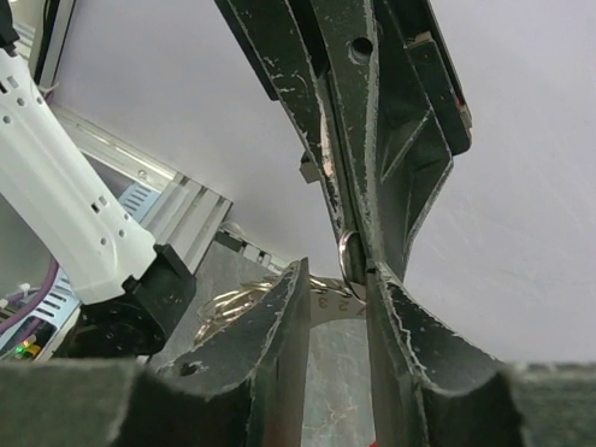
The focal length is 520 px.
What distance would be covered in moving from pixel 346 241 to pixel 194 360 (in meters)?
0.090

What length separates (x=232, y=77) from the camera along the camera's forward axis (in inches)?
26.22

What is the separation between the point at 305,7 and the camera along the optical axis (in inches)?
7.13

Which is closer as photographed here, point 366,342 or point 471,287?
point 366,342

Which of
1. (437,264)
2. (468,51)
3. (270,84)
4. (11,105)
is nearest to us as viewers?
(270,84)

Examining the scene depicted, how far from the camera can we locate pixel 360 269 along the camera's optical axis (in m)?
0.161

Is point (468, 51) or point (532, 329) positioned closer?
point (468, 51)

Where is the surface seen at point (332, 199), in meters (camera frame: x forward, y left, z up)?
(0.169, -0.012, 0.008)

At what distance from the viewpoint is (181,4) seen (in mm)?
623

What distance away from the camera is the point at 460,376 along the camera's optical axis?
0.071 meters

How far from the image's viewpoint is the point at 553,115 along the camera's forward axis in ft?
1.983

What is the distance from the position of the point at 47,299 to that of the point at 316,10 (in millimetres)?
483

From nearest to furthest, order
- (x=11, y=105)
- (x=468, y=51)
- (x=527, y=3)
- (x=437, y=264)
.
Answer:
(x=11, y=105) < (x=527, y=3) < (x=468, y=51) < (x=437, y=264)

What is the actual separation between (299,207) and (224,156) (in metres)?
0.130

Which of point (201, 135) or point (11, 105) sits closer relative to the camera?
point (11, 105)

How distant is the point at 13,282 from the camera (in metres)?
0.550

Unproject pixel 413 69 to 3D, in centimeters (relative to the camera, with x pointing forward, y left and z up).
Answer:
(19.3, -4.4, 5.8)

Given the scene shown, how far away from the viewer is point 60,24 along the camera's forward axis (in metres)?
0.654

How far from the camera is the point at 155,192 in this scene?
2.381 feet

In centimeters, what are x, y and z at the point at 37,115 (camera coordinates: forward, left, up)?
(38.8, 18.6, 7.8)

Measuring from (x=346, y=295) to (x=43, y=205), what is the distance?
1.025ft

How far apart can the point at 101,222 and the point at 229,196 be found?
36.9 centimetres

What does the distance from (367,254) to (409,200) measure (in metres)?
0.044
